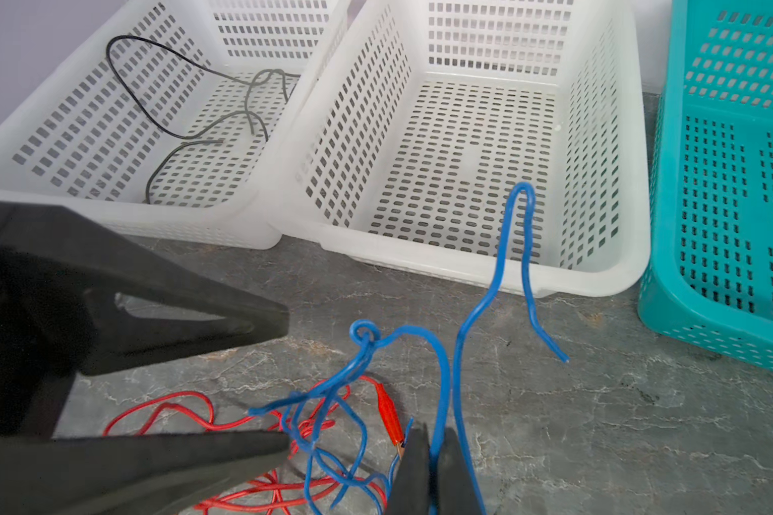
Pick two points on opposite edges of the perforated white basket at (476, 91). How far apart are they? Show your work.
Physical size ≈ 26.3 cm
Edge pixels: (300, 115), (644, 140)
Apparent size = √((644 - 300)² + (140 - 115)²) = 345 px
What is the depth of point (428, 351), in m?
0.287
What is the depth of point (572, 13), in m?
0.371
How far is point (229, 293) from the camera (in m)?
0.123
